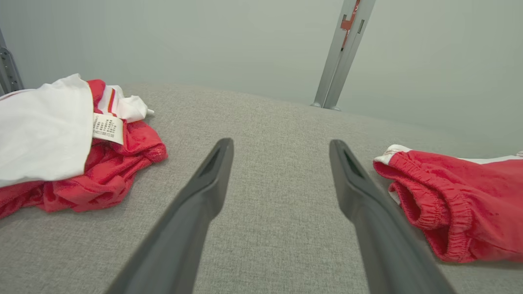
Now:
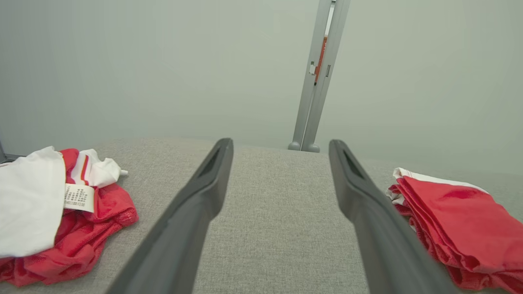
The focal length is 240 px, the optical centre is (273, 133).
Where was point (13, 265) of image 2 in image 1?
[42, 190]
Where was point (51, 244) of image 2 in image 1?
[81, 171]
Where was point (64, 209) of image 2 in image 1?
[93, 138]
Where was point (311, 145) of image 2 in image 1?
[334, 105]
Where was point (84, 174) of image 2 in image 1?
[111, 107]
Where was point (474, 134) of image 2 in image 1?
[509, 108]
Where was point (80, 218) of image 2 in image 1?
[109, 151]
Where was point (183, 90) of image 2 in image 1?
[204, 38]
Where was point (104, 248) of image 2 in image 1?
[134, 181]
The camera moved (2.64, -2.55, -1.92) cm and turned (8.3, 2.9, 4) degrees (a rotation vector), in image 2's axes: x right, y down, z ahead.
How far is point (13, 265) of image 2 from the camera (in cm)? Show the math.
Same point in image 1: (42, 190)
Lens distortion: too large to triangulate
Depth ≈ 18.9 cm
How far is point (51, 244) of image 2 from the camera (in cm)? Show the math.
Same point in image 1: (81, 171)
Lens distortion: too large to triangulate
Depth ≈ 18.5 cm
